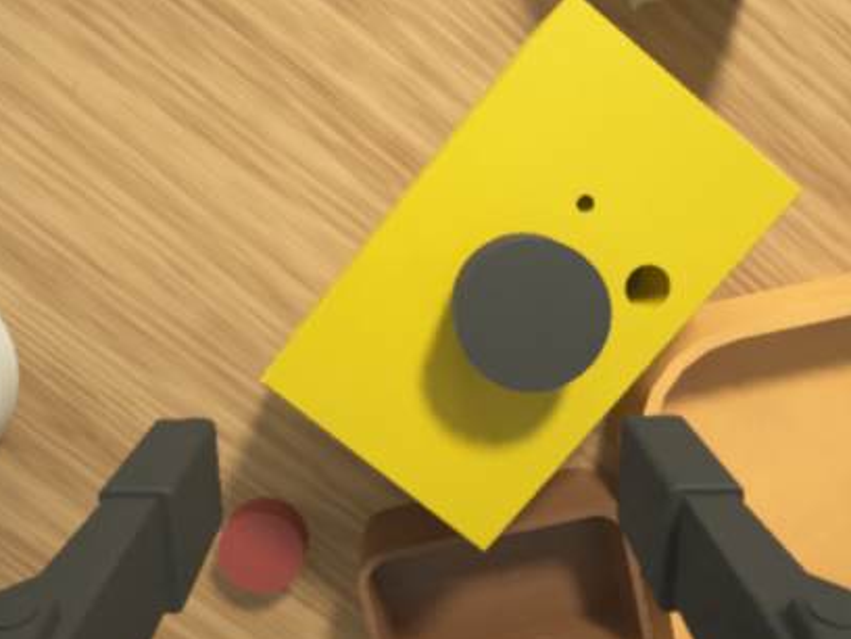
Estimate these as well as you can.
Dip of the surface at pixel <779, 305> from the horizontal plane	89 deg
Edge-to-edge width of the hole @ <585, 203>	0.005 metres
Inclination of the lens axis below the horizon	78 deg
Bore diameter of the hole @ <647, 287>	0.012 metres
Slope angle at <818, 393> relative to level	0 deg
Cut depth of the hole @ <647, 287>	0.024 metres
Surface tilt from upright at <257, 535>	90 deg
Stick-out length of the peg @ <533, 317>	0.017 metres
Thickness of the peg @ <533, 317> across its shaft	0.037 metres
